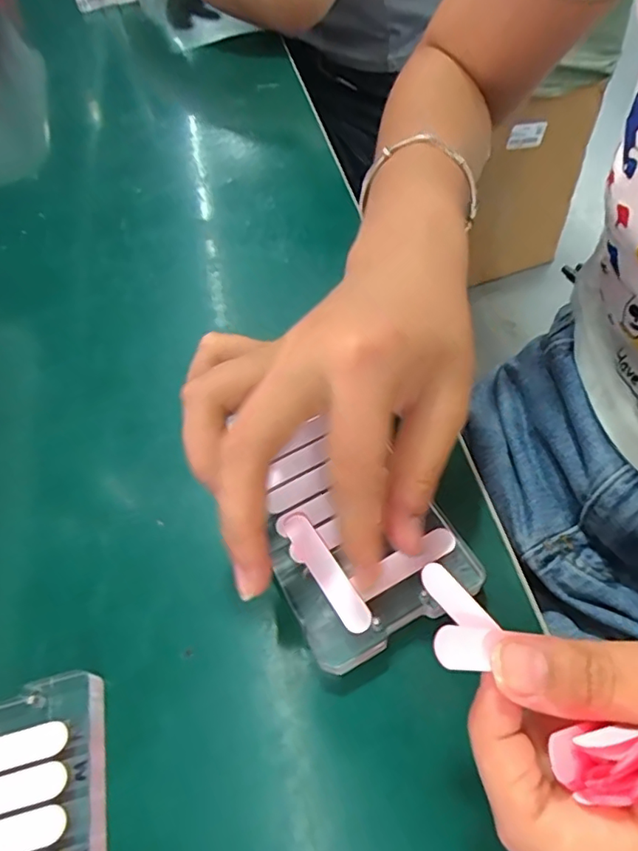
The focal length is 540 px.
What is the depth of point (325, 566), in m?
0.199
